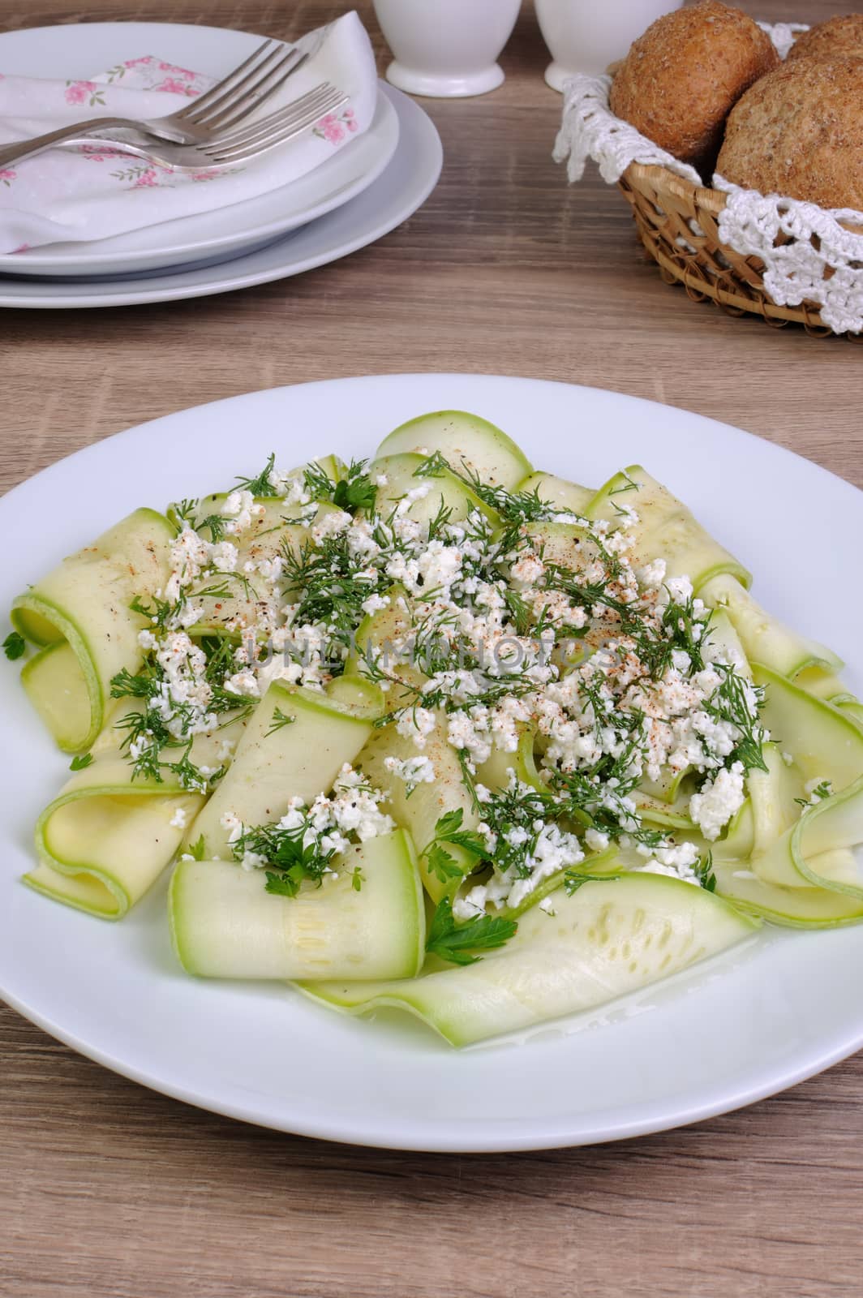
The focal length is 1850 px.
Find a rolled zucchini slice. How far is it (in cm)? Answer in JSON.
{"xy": [562, 960], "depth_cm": 45.9}
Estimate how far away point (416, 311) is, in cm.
75.8
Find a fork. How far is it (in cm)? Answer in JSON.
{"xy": [237, 139], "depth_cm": 76.2}
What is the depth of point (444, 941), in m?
0.46
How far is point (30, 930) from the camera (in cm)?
46.4
